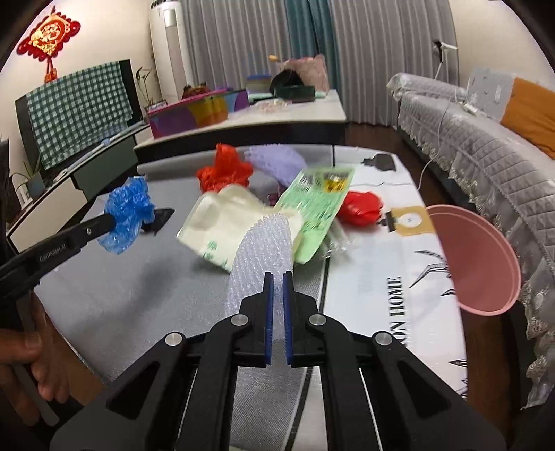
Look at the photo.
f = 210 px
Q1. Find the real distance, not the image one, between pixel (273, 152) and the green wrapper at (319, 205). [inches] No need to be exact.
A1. 5 inches

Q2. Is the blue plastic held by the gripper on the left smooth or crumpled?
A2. It is crumpled up.

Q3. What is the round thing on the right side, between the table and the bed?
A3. It is a reddish-pink round tub or basin.

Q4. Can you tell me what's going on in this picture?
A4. Black grippers reach over a grey and white table with a pile of crumpled wrappers and packaging on it, one of them holding a piece of blue plastic, in a room with a bed and curtains.

